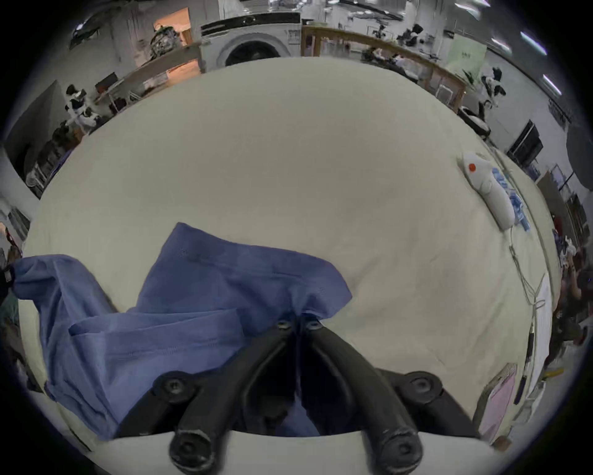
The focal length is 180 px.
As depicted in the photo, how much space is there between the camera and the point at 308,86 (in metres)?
0.20

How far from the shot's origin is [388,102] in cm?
19.6
